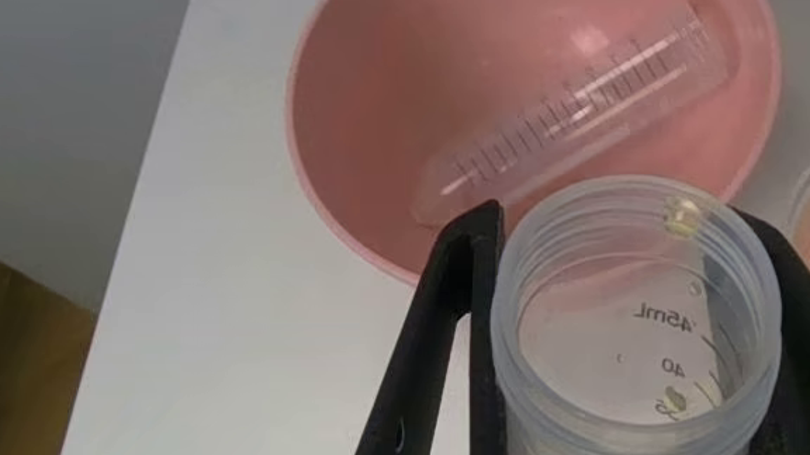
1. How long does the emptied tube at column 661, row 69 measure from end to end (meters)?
0.120
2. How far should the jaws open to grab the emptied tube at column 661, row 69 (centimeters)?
2.7
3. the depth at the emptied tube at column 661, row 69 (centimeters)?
31.0
